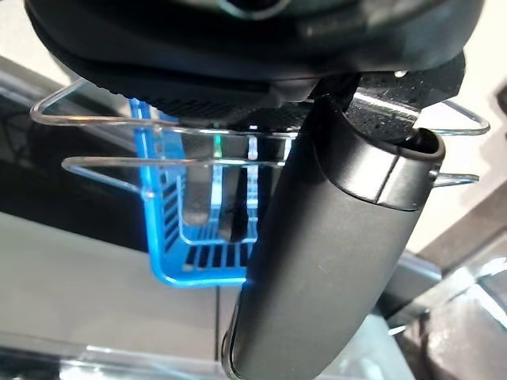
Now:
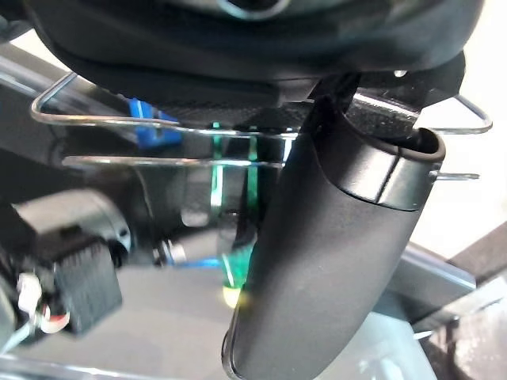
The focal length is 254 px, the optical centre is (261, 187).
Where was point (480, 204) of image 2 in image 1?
[439, 198]
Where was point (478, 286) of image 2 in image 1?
[443, 277]
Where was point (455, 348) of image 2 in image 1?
[428, 341]
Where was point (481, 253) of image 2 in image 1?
[445, 246]
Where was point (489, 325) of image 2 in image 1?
[458, 316]
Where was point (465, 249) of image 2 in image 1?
[430, 243]
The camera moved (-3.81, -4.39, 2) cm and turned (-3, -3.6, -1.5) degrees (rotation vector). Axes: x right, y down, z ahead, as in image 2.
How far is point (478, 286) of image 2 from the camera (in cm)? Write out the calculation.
Same point in image 1: (443, 277)
Lens distortion: small
Without the rotation = (443, 277) rotated by (3, 3.6, 1.5) degrees = (462, 271)
Parallax in x = 462 - 478 = -16 px
Pixels from centre = 462 - 261 = 201 px
Depth = (focal length · move right - pixels from centre · move ahead) / parallax = (254 · (-3.81) - 201 · 2) / (-16) = (-967.74 - 402) / (-16) = -1369.74 / (-16) = 85.6 cm
